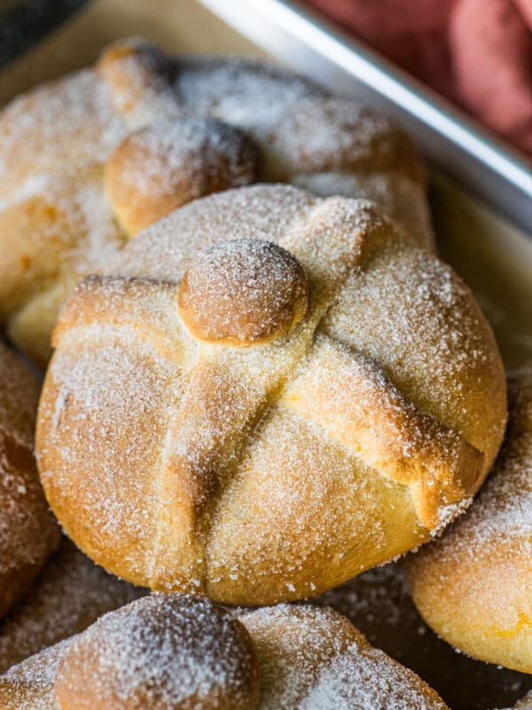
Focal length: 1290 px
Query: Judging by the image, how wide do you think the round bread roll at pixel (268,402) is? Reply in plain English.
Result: From the image, the width of the round bread roll at pixel (268,402) is estimated at 10.4 centimetres.
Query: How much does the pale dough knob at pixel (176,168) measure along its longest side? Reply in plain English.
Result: The length of the pale dough knob at pixel (176,168) is about 4.1 centimetres.
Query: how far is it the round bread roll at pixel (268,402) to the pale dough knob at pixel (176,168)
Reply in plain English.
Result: The real-world distance between the round bread roll at pixel (268,402) and the pale dough knob at pixel (176,168) is approximately 8.5 centimetres.
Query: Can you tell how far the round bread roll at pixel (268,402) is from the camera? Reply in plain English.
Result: The camera is separated from the round bread roll at pixel (268,402) by 28.5 centimetres.
